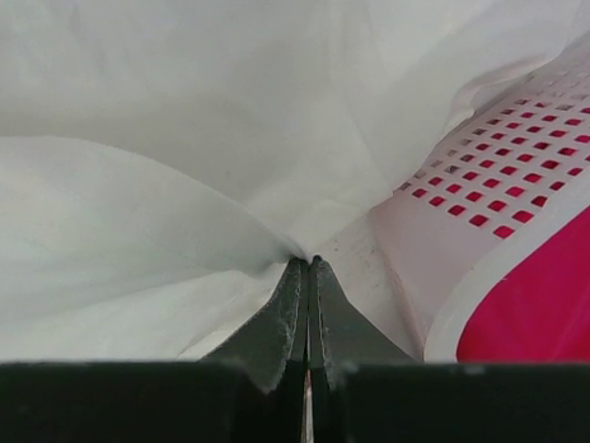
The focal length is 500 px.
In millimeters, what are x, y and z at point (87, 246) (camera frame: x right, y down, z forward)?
(-85, 10, 208)

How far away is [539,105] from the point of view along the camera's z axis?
0.812ft

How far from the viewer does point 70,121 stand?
182 mm

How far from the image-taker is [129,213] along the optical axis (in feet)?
0.680

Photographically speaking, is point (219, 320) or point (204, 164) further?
point (219, 320)

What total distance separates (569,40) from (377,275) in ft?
0.605

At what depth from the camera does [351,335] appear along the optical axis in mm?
89

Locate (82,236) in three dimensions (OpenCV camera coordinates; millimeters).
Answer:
(-86, 6, 204)

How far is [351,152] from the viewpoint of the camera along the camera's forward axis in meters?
0.237

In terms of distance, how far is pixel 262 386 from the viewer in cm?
4.2

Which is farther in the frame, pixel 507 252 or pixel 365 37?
pixel 365 37

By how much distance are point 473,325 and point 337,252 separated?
12.2 centimetres

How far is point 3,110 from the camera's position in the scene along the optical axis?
170mm

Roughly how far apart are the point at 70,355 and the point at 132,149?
104mm

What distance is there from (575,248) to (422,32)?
7.28 inches

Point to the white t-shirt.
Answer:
(165,87)

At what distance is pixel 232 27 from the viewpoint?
191mm

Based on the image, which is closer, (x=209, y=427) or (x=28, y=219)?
(x=209, y=427)
